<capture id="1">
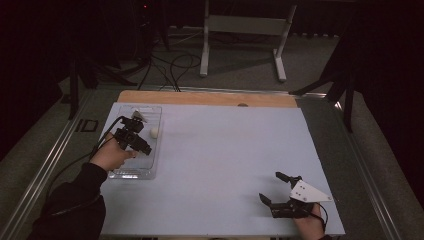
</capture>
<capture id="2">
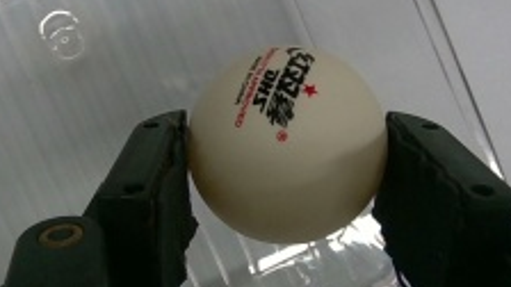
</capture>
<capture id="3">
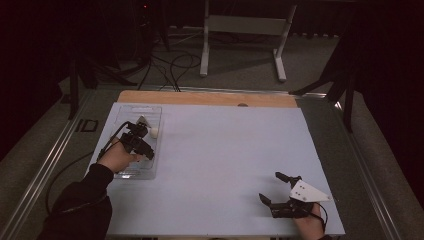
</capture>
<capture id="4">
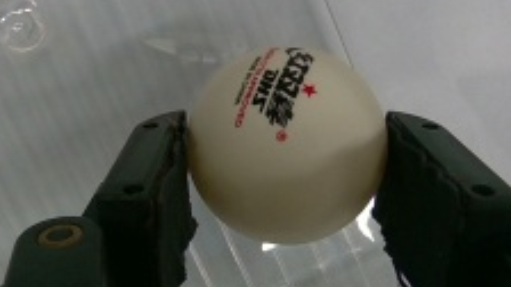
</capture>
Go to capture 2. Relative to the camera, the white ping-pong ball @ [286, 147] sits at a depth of 87 millimetres.
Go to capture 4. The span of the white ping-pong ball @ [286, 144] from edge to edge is 38 millimetres.
